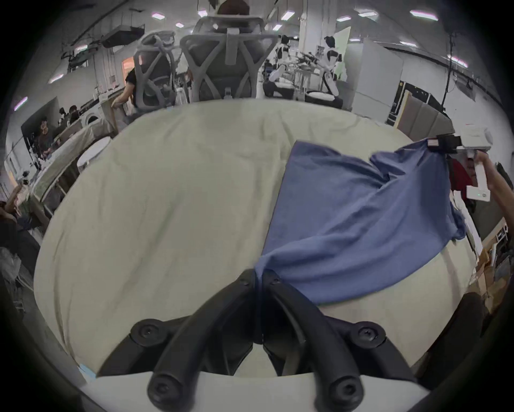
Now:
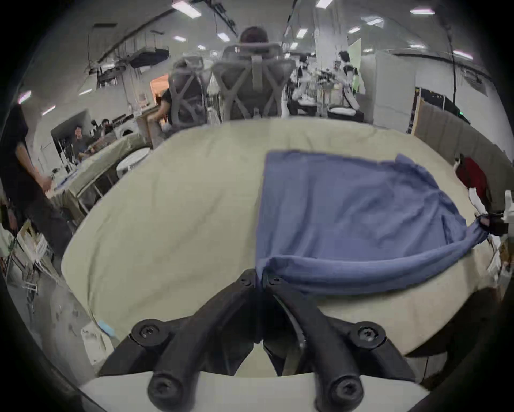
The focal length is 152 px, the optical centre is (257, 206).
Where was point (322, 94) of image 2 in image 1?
[301, 78]
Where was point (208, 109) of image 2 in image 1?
[177, 90]
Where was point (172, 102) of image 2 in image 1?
[136, 82]
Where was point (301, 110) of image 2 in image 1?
[277, 93]
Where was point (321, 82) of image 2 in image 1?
[301, 65]
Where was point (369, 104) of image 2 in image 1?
[350, 92]
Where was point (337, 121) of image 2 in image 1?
[315, 106]
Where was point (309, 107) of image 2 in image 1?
[286, 90]
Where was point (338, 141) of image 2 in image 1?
[319, 130]
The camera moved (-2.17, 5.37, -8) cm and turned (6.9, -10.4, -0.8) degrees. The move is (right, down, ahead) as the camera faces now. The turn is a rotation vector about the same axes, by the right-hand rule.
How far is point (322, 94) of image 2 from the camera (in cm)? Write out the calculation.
Match in image 1: (301, 78)
Lens distortion: too large to triangulate
Depth ~ 281.7 cm
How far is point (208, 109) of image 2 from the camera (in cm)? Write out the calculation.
Match in image 1: (177, 90)
Lens distortion: too large to triangulate
Depth ~ 125.0 cm
